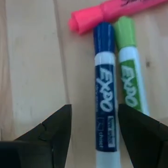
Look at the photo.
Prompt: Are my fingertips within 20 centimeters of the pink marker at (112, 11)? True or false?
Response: true

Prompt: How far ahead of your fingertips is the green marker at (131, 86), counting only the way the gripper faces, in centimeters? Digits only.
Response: 1

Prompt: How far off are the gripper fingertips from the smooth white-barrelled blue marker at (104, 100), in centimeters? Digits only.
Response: 1

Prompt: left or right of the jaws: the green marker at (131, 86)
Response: right

